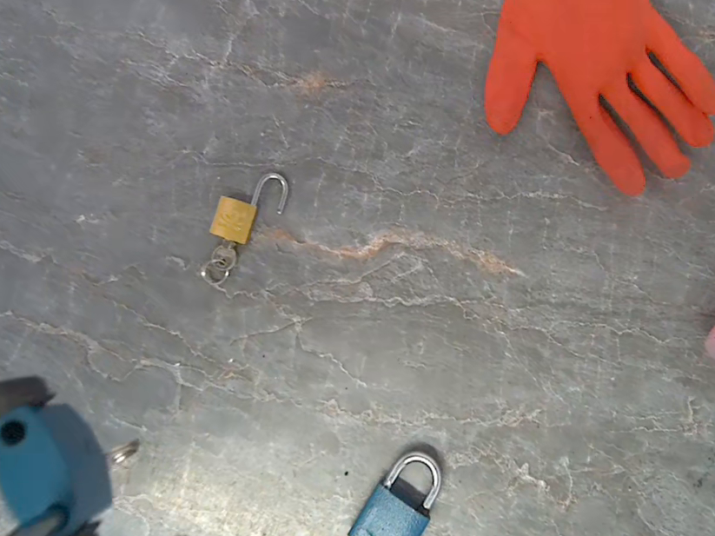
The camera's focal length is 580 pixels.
The camera is separated from the worktop at column 34, row 62 by 16.8 in.
The distance from the worktop at column 34, row 62 to the brass padlock at column 235, row 215 is 7.0 in.
Along the camera's viewing axis, the brass padlock at column 235, row 215 is 15.2 in out.
In camera coordinates, pixel column 193, row 122 has a depth of 16.0 in.
As the crow flies, pixel column 357, row 54 to pixel column 193, row 122 is 4.7 in.
